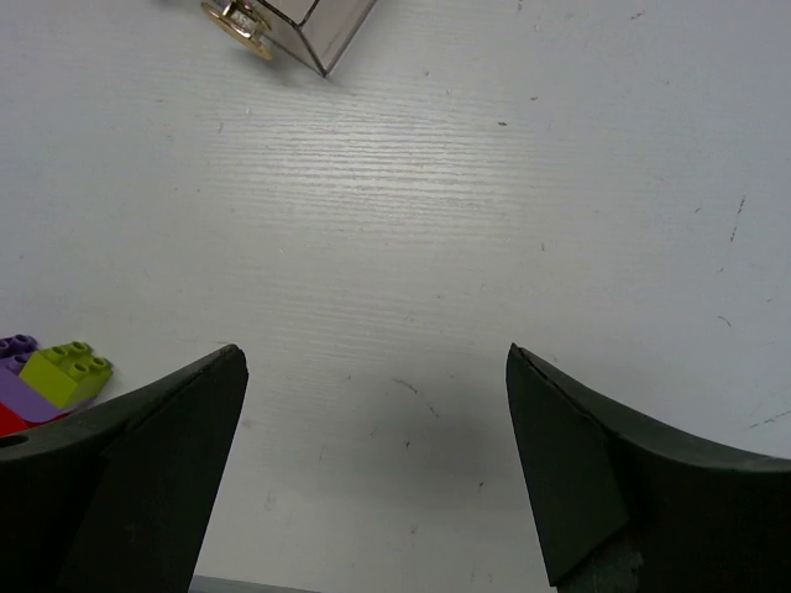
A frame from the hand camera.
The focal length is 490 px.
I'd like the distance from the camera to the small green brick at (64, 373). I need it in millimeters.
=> 274 millimeters.
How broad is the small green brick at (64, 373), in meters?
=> 0.041 meters.
